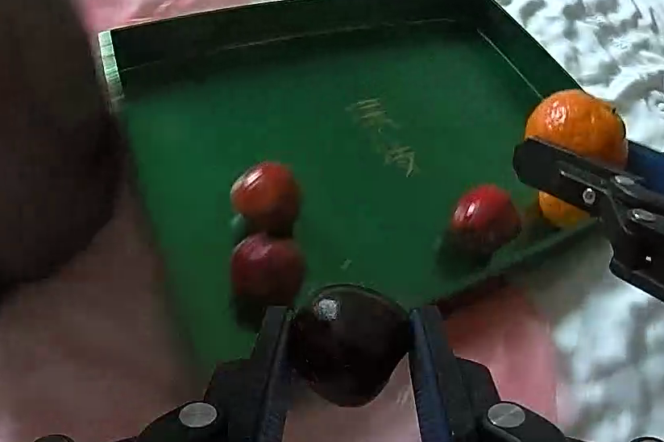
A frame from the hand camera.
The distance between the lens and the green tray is 38.0 centimetres.
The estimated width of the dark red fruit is 2.6 centimetres.
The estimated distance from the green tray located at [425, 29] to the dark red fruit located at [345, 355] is 33.0 centimetres.
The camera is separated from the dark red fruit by 10.3 centimetres.
